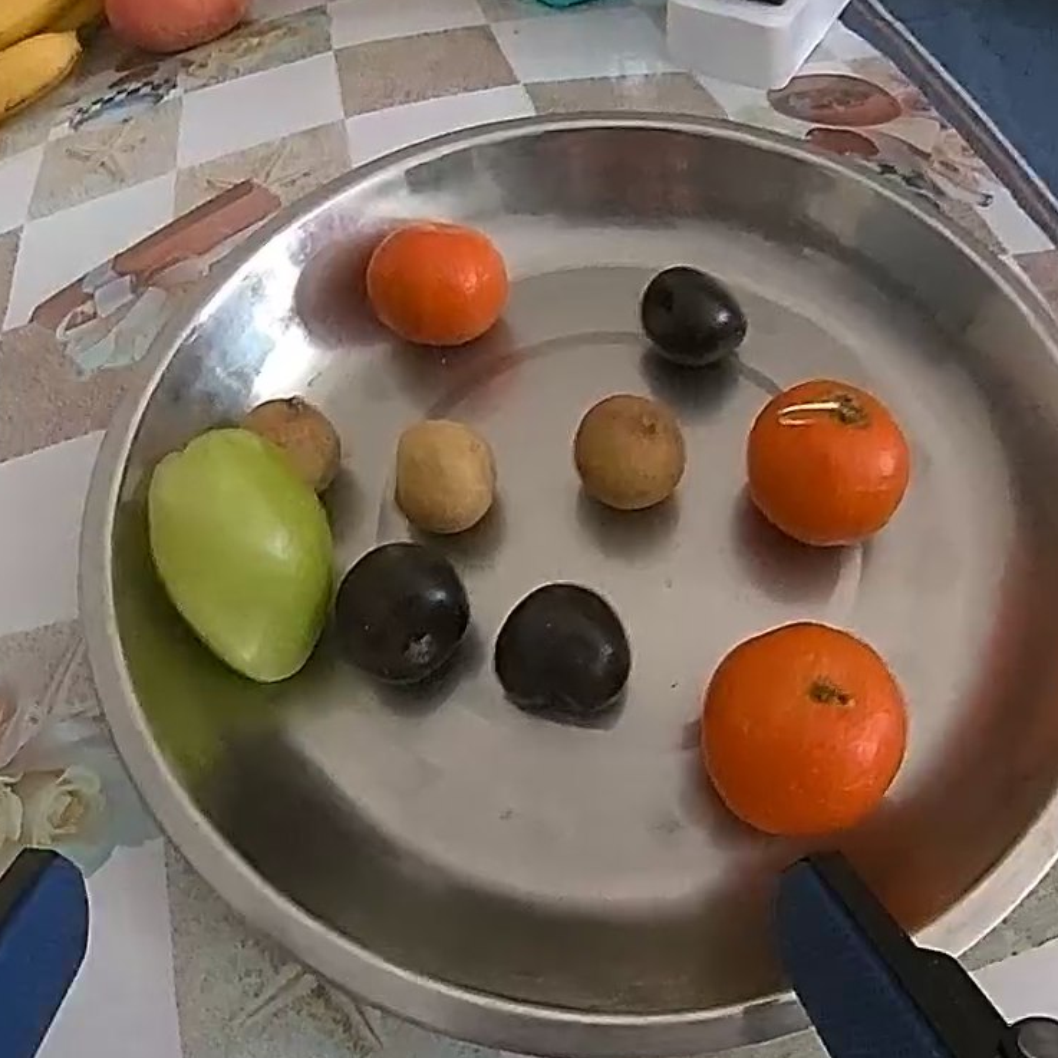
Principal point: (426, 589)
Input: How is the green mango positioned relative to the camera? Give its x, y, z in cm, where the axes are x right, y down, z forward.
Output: [-3.7, -1.2, 17.3]
